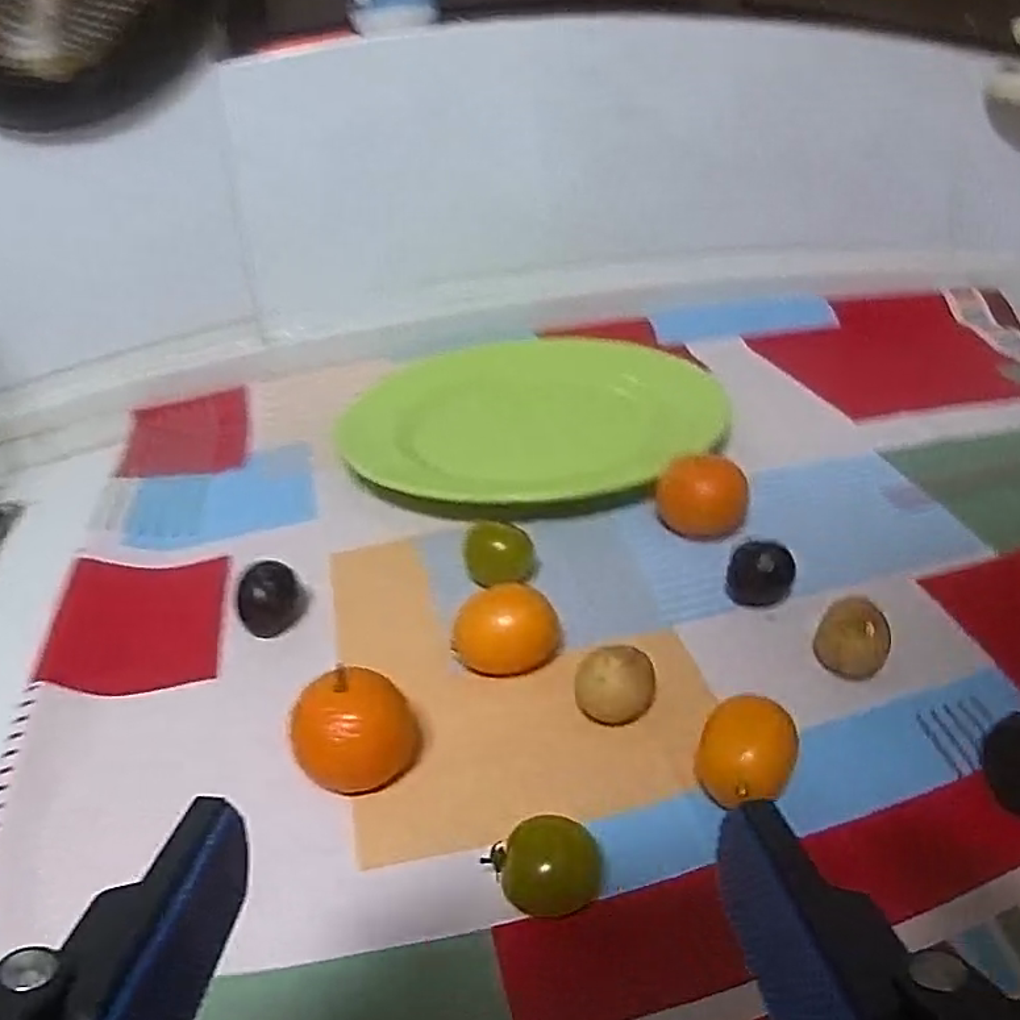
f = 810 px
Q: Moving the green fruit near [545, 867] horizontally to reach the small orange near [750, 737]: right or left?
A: right
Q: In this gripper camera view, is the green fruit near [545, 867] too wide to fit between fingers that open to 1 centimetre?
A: Yes
